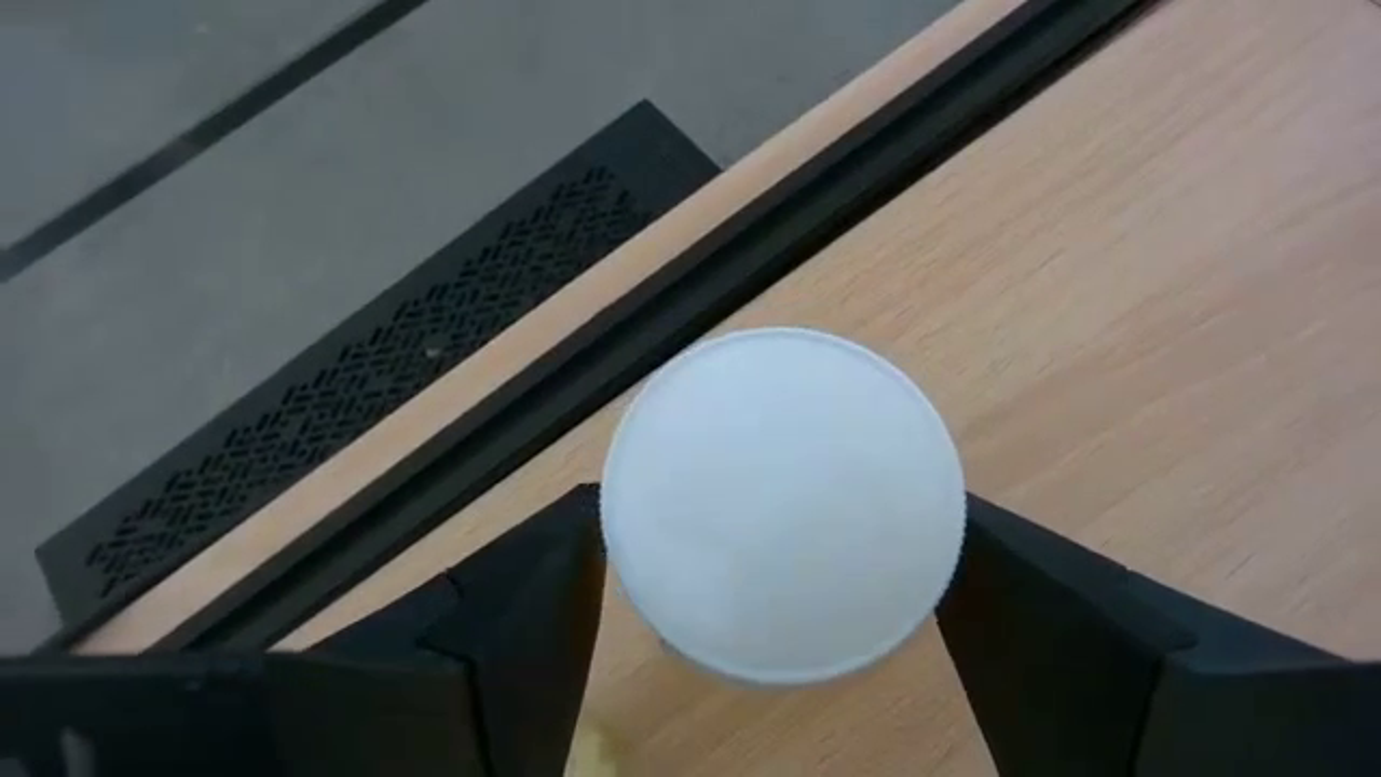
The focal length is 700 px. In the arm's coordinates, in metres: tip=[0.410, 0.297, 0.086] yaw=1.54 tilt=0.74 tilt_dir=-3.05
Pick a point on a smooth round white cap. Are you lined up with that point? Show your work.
Smooth round white cap: at (782, 503)
Where the gripper would land if it went straight down: (761, 516)
Gap right in the picture ≈ 0.003 m
Gap up in the picture ≈ -0.005 m
Picture right, in the arm's axes = (cos(yaw), sin(yaw)) = (cos(1.54), sin(1.54)) = (0.031, 1.000)
Picture up, in the arm's axes = (-sin(yaw), cos(yaw)) = (-1.000, 0.031)
Move = gap right × picture right + gap up × picture up = 0.003 × (0.031, 1.000) + (-0.005) × (-1.000, 0.031) = (0.005, 0.003) m
Target = tip + move = (0.410, 0.297) + (0.005, 0.003) = (0.415, 0.300) m
Length of the move = √(0.005² + 0.003²) = 0.006 m
Lined up (within 0.02 m)? 0.006 < 0.02, so yes
